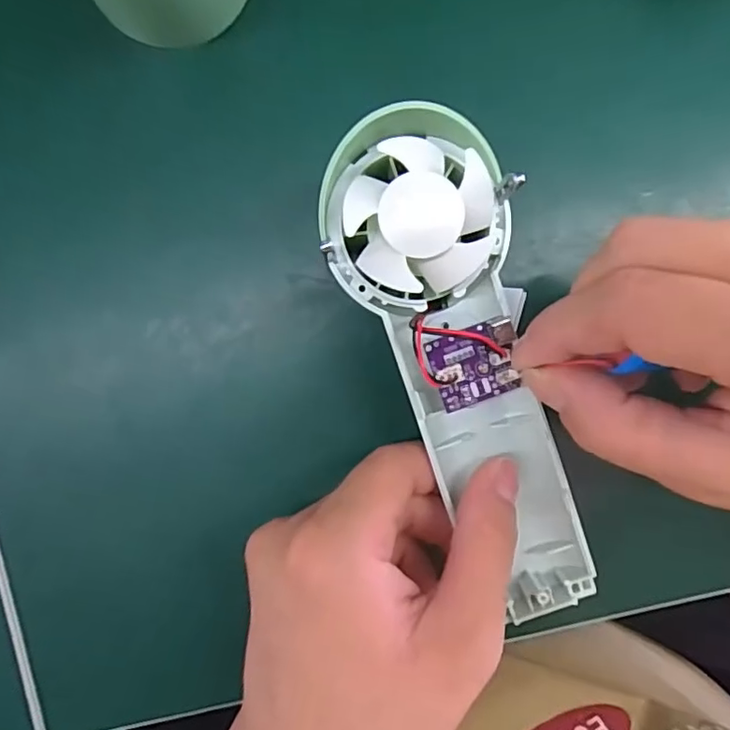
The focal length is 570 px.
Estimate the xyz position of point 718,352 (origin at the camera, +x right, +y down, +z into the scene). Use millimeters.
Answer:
(82, -3, 131)

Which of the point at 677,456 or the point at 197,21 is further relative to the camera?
the point at 197,21

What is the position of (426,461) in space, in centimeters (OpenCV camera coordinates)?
(2.1, 3.3, 19.3)

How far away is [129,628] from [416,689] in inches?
9.25

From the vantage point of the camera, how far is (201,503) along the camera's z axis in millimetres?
365

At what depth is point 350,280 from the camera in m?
0.19

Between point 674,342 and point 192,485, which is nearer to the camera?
point 674,342

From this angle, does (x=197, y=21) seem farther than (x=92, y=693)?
No

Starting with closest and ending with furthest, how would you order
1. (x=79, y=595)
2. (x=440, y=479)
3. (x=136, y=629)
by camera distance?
(x=440, y=479)
(x=79, y=595)
(x=136, y=629)

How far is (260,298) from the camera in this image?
1.277 feet

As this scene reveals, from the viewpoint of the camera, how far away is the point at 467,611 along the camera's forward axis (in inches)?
6.64

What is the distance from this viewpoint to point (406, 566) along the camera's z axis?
0.668 feet

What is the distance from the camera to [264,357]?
0.40 meters

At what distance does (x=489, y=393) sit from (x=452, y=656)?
0.269ft

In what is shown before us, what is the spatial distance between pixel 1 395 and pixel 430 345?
0.18m

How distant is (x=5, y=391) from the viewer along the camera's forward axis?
9.22 inches

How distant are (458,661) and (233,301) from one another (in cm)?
27.2

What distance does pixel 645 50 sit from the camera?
22.5 cm

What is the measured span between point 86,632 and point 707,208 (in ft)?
1.16

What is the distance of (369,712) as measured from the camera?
15.3 cm

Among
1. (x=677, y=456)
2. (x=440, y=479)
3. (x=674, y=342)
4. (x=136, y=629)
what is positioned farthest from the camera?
(x=136, y=629)

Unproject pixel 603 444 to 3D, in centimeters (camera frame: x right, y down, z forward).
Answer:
(7.0, 2.3, 16.5)

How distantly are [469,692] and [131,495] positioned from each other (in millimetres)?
223
